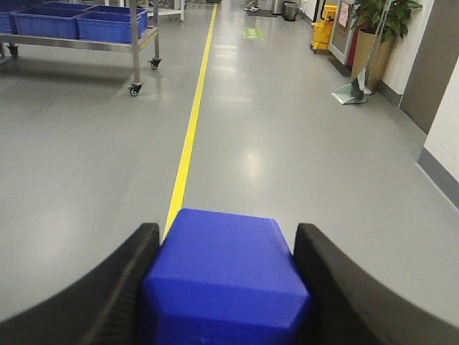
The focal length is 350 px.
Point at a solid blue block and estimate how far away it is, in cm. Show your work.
Location: (222, 284)
Edge pixels: (145, 277), (299, 277)
Size in pixels = 299 - 145 = 154 px
True size ≈ 4.9 cm
Depth = focal length · true size / size in pixels = 350 · 4.9 / 154 = 11.1 cm
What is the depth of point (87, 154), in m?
2.05
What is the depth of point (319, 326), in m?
0.09
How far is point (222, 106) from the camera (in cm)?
280.1
